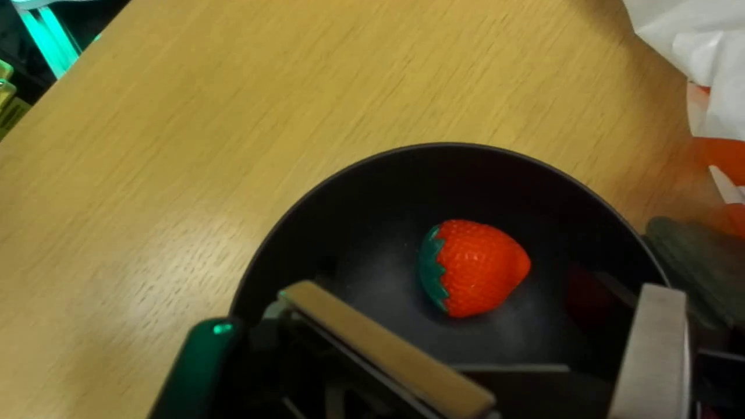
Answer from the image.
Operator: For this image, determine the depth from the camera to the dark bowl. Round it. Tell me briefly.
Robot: 0.19 m, roughly.
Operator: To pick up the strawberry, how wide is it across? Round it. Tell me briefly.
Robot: Around 0.05 m, I'd say.
